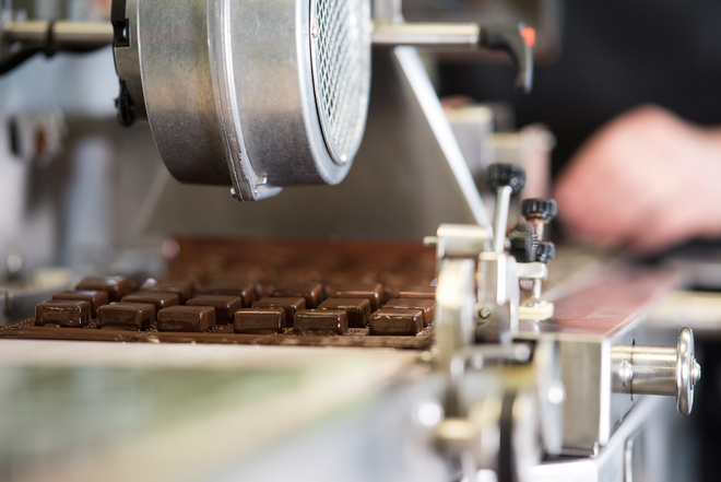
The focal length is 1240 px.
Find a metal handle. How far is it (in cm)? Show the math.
Location: (659, 371)
Opposite edges: (613, 366), (700, 374)
Size in the image = √((700 − 613)² + (374 − 366)²) = 87 px
True size ≈ 4.3 cm
Distance = focal length × true size ÷ size in the image = 1240 × 4.3 ÷ 87 = 61.3 cm
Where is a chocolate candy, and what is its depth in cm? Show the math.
Location: (220, 306)
Opposite edges: (188, 300), (241, 307)
Size in the image = √((241 − 188)² + (307 − 300)²) = 53 px
True size ≈ 2.7 cm
Distance = focal length × true size ÷ size in the image = 1240 × 2.7 ÷ 53 = 63.2 cm
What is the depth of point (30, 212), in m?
0.826
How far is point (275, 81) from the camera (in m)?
0.578
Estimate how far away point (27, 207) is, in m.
0.822
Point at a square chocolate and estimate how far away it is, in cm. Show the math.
Location: (126, 316)
Opposite edges: (97, 317), (154, 315)
Size in the image = √((154 − 97)² + (317 − 315)²) = 57 px
True size ≈ 2.8 cm
Distance = focal length × true size ÷ size in the image = 1240 × 2.8 ÷ 57 = 60.9 cm
